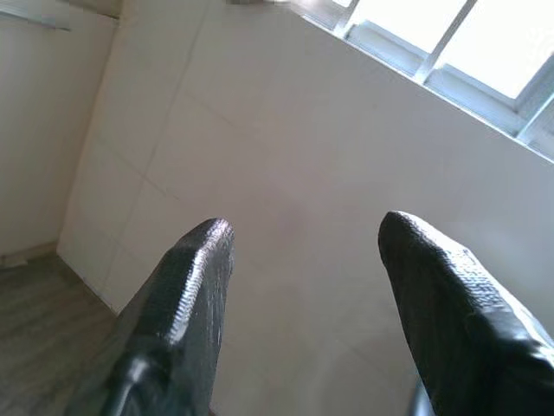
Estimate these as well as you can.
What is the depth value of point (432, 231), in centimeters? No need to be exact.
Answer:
8 centimeters.
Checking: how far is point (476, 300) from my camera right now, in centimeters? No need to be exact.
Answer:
6 centimeters.
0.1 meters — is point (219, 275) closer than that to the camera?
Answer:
Yes.
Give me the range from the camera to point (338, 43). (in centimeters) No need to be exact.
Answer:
61 centimeters.
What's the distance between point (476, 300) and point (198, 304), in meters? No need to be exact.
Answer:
0.05 meters.
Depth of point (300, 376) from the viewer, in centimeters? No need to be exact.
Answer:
80 centimeters.
